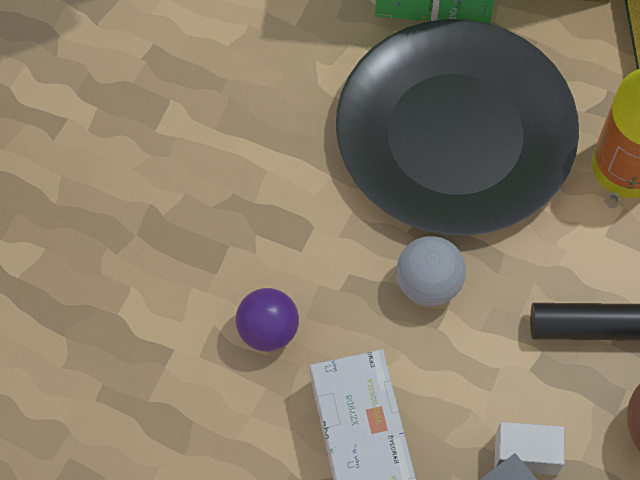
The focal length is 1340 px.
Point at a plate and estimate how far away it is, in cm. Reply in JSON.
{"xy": [457, 127], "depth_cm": 97.1}
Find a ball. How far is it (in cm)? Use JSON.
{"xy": [431, 271], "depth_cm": 88.4}
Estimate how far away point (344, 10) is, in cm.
101.5
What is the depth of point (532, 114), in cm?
97.0
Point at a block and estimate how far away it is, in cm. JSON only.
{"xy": [531, 446], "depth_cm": 85.3}
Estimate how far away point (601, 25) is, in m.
1.01
